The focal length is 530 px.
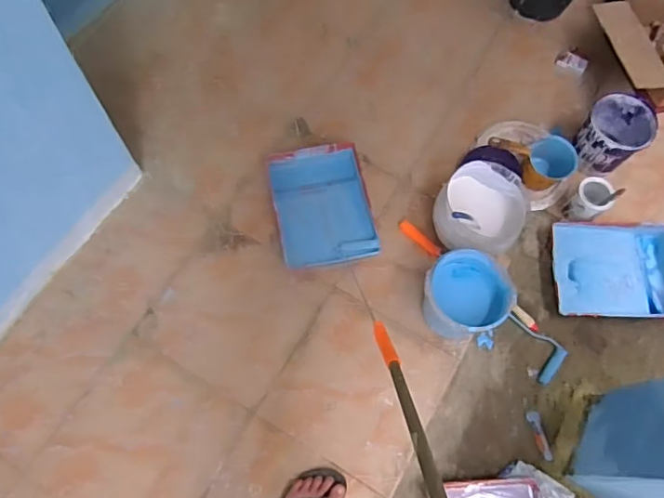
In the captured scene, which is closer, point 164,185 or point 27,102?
point 27,102

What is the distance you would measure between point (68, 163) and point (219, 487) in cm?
90.5

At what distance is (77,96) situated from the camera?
1254 mm

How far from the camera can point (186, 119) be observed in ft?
5.581

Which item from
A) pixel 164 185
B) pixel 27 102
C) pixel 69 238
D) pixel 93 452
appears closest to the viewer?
pixel 27 102

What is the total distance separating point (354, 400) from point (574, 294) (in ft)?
2.320

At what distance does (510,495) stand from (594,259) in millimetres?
730

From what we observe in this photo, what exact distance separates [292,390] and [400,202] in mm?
653

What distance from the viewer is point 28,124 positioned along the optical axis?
3.868ft

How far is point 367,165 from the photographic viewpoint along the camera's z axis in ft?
5.693

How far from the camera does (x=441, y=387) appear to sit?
144.3 centimetres

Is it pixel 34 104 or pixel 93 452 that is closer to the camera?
pixel 34 104

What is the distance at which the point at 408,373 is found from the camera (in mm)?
1421

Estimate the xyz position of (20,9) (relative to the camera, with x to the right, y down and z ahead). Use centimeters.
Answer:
(-59.5, -45.8, 100.9)

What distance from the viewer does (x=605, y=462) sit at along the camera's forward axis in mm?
1192

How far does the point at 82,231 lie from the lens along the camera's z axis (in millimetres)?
1509

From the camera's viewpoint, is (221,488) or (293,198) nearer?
(221,488)

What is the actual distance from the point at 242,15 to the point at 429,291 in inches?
53.19

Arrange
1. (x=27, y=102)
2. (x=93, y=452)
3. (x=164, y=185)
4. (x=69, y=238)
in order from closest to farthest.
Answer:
(x=27, y=102) < (x=93, y=452) < (x=69, y=238) < (x=164, y=185)

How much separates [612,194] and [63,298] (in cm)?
158.8

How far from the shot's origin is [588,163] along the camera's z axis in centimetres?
164.5

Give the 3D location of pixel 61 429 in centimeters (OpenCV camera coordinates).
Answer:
(-69.2, 46.3, 135.2)

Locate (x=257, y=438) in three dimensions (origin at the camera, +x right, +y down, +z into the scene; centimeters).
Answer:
(-19.3, 48.8, 136.2)
